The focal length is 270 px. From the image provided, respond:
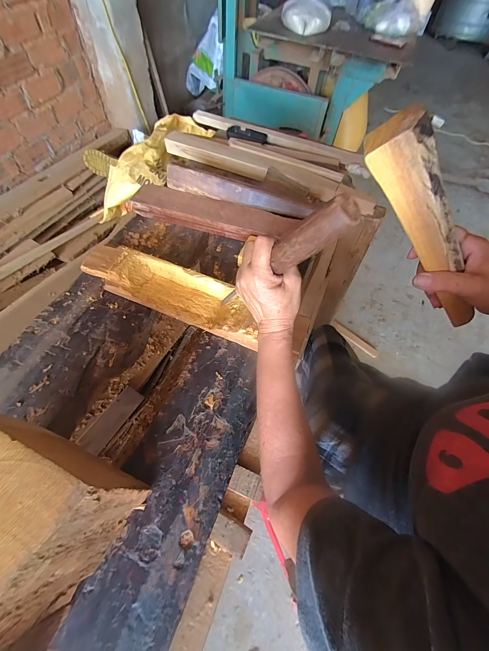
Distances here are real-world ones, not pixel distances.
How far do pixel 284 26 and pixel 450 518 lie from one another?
1.809m

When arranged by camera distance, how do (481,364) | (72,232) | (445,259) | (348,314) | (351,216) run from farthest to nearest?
(348,314), (72,232), (481,364), (445,259), (351,216)

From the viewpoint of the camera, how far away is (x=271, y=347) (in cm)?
32.5

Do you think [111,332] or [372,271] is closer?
[111,332]

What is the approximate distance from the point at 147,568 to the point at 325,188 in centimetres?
74.8

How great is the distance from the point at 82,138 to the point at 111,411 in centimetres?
145.5

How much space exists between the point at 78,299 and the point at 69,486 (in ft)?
1.150

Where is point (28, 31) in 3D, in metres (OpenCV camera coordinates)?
(-0.860, -1.170, 1.054)

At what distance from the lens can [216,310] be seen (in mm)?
465

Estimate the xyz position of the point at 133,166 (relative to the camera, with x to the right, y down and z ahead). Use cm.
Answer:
(-46.9, -67.2, 111.6)

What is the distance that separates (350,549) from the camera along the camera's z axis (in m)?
0.173

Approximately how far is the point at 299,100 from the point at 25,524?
78.24 inches

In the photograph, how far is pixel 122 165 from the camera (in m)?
1.108

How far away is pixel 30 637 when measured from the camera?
0.221m

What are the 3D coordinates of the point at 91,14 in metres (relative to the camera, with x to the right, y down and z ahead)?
(-0.674, -1.373, 1.170)

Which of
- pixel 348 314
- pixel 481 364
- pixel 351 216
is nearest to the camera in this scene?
pixel 351 216

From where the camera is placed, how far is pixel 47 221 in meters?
1.180

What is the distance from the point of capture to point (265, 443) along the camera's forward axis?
30.1cm

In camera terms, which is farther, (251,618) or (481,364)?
(251,618)

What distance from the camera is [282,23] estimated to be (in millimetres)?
1215

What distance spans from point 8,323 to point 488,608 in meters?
0.945

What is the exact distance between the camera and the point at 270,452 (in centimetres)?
29.2

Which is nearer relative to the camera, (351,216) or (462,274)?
(351,216)
